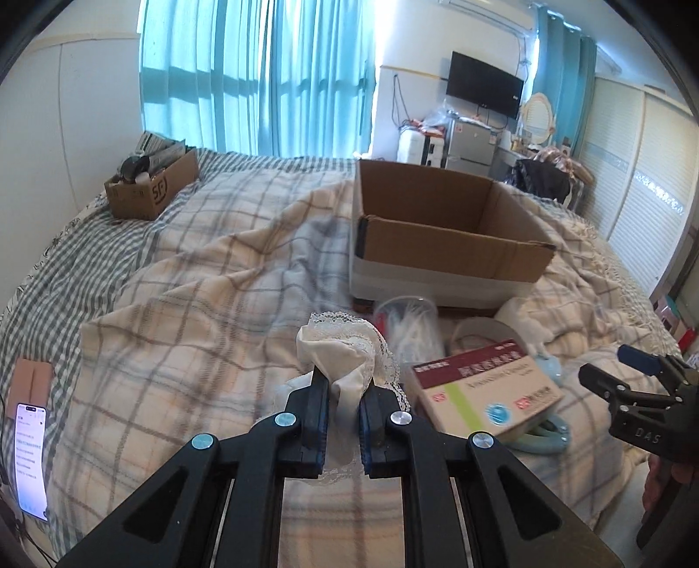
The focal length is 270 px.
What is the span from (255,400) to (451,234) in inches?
8.63

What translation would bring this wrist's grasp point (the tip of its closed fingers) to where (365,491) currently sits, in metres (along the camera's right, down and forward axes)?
(0.017, 0.088, 0.009)

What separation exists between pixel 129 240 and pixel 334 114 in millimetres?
2181

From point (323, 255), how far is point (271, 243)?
0.074 m

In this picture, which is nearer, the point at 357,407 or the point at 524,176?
the point at 357,407

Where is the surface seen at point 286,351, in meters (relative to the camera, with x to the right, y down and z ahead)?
(-0.049, 0.049, 0.245)

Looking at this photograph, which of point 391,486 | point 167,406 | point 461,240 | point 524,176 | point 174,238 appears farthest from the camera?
point 524,176

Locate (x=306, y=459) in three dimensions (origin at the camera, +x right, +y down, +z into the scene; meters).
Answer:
(-0.009, 0.045, 0.066)

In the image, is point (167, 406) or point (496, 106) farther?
point (496, 106)

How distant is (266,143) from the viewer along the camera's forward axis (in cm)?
198.4

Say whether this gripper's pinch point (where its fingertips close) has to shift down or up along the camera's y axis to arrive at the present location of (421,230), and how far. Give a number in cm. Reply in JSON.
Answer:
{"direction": "up", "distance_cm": 9.1}

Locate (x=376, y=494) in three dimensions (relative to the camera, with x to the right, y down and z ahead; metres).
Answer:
(0.024, 0.124, 0.136)

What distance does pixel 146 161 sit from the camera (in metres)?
0.396

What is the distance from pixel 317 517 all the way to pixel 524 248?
0.280 meters

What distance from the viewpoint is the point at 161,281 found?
0.854 feet

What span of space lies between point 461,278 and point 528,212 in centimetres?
15.1

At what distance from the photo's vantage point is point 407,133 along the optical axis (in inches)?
67.41

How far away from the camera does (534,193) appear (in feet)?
3.652

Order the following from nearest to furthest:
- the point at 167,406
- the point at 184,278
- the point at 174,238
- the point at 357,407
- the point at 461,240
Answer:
the point at 357,407
the point at 167,406
the point at 461,240
the point at 184,278
the point at 174,238

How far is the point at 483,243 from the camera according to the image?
0.212m

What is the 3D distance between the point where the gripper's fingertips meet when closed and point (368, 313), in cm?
15.5

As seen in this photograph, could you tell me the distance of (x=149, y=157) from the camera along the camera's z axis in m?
0.391

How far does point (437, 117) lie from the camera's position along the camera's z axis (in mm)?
1673

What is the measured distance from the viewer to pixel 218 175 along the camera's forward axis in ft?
1.726

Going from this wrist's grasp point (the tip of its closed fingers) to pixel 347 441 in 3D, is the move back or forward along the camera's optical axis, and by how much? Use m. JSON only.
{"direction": "back", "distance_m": 0.033}

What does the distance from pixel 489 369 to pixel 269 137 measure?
94.67 inches
